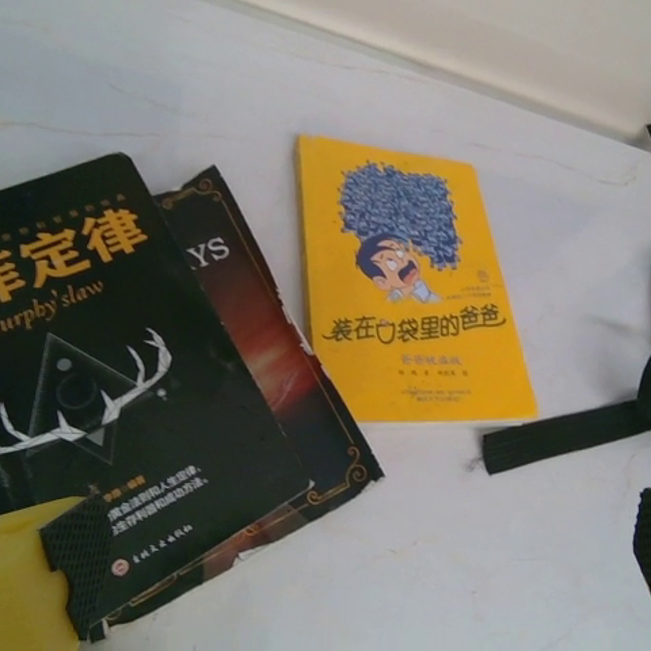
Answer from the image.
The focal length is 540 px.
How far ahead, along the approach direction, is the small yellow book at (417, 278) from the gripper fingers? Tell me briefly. The small yellow book at (417, 278): 26.5cm.
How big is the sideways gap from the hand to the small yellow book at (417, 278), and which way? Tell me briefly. That's 3.3cm to the right.
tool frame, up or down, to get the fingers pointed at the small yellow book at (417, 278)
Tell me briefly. Move down.
